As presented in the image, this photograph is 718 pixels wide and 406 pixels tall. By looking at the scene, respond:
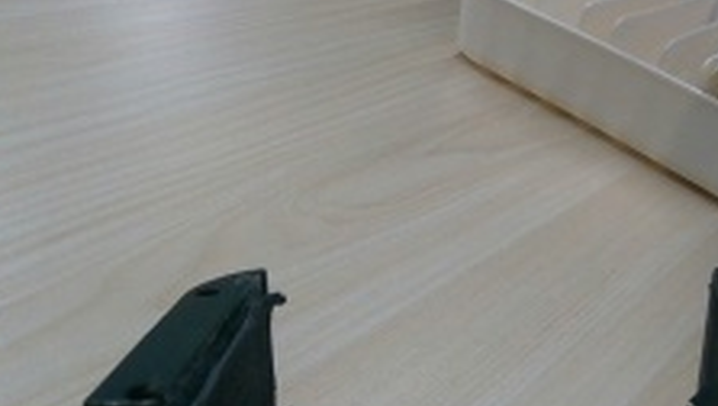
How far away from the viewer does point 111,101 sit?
351 millimetres

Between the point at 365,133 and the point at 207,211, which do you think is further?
the point at 365,133

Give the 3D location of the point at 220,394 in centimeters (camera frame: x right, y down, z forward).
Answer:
(-1.5, 2.1, 7.8)

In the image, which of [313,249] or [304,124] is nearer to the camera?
[313,249]

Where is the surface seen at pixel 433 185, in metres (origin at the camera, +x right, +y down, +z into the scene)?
(0.035, -0.008, 0.326)

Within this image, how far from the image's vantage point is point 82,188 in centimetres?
29.2

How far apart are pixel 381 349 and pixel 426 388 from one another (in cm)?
2.1

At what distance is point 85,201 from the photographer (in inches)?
11.26

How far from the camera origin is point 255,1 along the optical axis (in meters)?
0.482

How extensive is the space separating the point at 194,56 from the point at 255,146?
0.314 feet

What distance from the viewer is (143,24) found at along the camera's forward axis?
0.428m

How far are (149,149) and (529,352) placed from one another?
7.36 inches

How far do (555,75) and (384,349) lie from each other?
21.8 cm

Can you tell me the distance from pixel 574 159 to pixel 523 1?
10.4 cm

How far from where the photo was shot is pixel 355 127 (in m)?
0.361

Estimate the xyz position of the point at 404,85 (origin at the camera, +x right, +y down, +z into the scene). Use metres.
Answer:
(0.027, -0.067, 0.408)

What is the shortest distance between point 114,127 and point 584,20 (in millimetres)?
244

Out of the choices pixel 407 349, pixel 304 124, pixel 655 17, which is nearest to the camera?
pixel 407 349

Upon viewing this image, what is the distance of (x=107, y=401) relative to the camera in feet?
0.223

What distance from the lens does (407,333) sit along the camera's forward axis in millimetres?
246

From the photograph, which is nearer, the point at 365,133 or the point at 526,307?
the point at 526,307

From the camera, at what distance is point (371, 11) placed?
49.6cm

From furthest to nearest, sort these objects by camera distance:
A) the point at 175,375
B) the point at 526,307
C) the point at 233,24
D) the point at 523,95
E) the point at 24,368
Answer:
the point at 233,24
the point at 523,95
the point at 526,307
the point at 24,368
the point at 175,375
